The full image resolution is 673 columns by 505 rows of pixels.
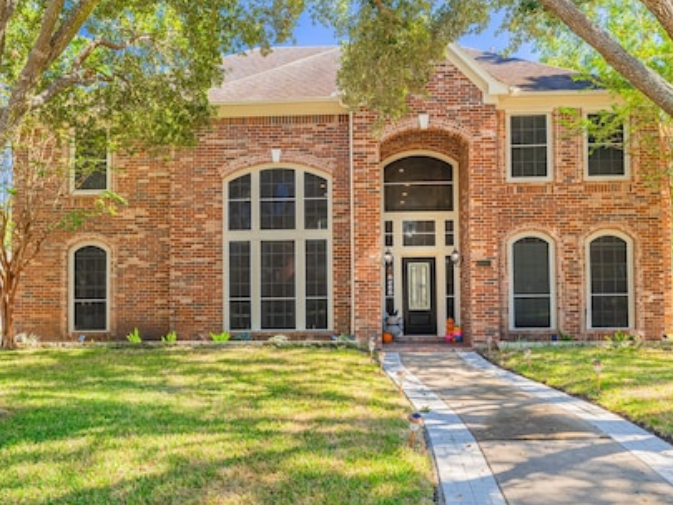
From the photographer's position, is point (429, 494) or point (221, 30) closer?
point (429, 494)

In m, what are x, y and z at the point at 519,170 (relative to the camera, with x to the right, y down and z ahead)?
(4.33, -1.92, 12.77)

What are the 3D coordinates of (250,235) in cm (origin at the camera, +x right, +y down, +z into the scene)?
(-205, -40, 1288)

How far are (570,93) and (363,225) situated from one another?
5728 mm

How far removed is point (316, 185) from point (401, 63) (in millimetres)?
4543

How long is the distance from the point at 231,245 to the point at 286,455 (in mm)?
9058

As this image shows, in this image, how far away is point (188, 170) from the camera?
1294 centimetres

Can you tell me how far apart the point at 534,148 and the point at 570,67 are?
10.1 ft

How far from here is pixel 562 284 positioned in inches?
490

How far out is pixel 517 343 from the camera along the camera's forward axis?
1158 cm

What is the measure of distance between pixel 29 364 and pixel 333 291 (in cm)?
632

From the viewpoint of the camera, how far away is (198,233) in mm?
12766

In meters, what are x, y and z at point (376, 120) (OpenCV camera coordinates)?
(0.86, -2.79, 11.66)

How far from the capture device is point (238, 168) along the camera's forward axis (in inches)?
507

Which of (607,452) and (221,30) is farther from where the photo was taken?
(221,30)

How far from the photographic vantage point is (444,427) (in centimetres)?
544

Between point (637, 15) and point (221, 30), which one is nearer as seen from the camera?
point (221, 30)

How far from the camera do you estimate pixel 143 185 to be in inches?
525

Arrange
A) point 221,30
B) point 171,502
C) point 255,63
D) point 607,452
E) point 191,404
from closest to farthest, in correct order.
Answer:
point 171,502 < point 607,452 < point 191,404 < point 221,30 < point 255,63

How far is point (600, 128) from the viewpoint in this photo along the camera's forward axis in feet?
39.8

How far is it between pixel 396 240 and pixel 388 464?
996cm

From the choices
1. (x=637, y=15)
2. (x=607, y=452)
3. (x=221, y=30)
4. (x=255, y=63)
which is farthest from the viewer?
(x=255, y=63)

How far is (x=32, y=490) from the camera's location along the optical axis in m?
3.65
